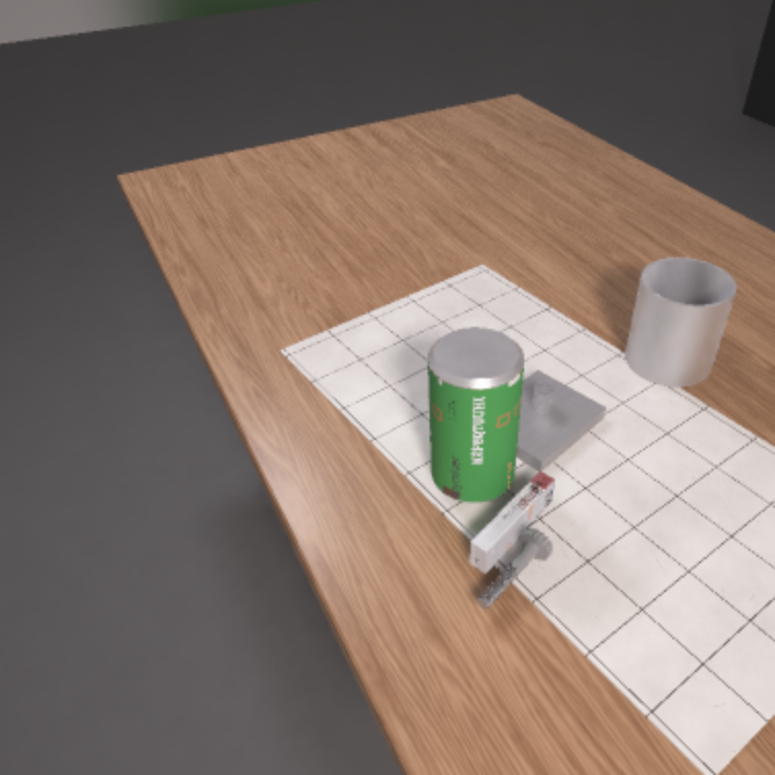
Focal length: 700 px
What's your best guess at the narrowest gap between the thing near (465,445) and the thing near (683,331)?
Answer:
0.165 metres
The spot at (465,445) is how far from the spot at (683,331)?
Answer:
0.233 metres
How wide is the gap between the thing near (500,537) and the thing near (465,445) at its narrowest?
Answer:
0.018 metres
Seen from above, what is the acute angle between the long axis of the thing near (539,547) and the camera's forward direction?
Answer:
46 degrees
